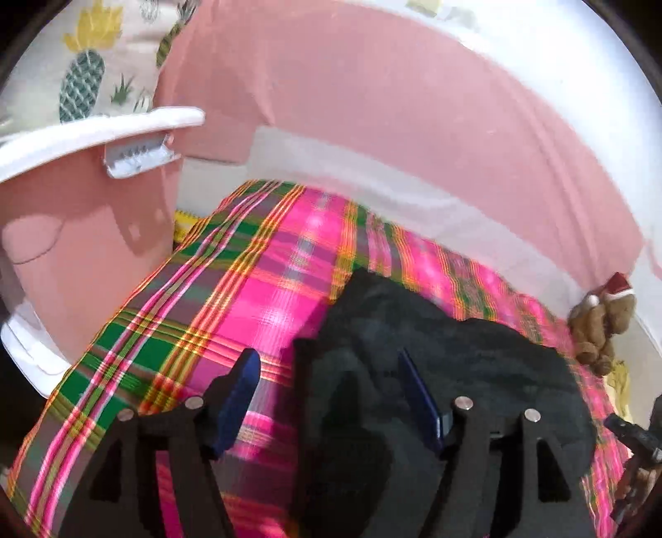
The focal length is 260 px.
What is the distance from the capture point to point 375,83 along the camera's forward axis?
1.598 feet

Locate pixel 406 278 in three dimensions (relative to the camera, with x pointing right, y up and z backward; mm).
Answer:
(151, 12, -470)

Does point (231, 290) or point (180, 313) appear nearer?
point (180, 313)

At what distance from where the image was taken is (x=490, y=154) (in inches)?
20.89

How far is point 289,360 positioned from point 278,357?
1.1cm

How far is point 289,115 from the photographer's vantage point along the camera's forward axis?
56.3 centimetres

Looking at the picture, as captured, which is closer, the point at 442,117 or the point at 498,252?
the point at 442,117

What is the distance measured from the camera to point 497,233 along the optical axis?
65.1 centimetres

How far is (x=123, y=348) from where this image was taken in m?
0.19

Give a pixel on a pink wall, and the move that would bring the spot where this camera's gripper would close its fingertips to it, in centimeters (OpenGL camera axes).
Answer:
[414,104], offset (22.3, 49.7, -37.2)

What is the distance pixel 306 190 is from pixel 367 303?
1.552ft

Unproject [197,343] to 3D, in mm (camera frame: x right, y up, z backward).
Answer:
(-129, -58, -226)

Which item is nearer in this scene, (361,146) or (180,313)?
(180,313)

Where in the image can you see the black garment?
(455, 373)

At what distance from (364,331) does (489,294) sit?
57.7 centimetres

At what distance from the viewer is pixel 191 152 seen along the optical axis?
2.086 ft

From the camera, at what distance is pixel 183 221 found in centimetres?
69.0

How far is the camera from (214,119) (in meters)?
0.58

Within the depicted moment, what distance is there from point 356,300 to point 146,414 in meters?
0.21
